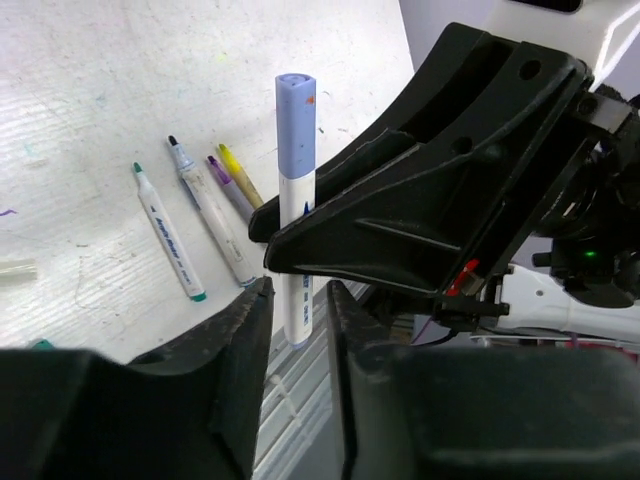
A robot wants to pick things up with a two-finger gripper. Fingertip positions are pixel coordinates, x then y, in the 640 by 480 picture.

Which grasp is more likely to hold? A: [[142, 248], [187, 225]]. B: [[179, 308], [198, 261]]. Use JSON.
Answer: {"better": "A", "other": "slips"}

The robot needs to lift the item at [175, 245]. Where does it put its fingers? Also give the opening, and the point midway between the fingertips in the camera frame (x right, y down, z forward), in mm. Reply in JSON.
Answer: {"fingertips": [[148, 247], [183, 227]], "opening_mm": 32, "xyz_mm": [-107, -5, 288]}

